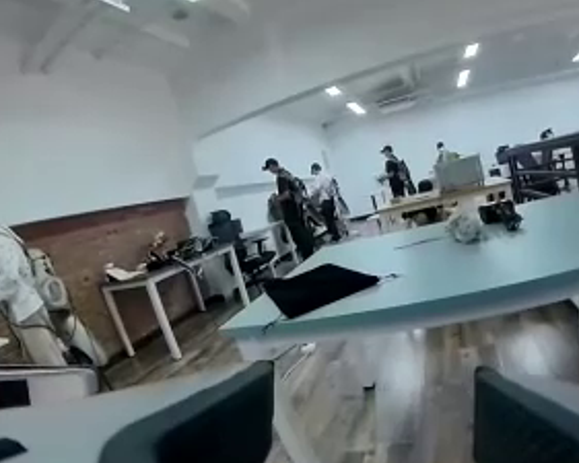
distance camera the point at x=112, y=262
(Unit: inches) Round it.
Around 121 in
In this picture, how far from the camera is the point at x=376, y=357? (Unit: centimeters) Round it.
Around 170 cm
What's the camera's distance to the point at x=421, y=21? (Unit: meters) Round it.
Around 2.47 m
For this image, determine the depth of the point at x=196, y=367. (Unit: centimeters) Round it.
Around 233 cm
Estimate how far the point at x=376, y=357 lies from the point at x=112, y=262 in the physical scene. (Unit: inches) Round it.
Around 105 in
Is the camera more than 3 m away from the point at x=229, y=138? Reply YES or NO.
YES
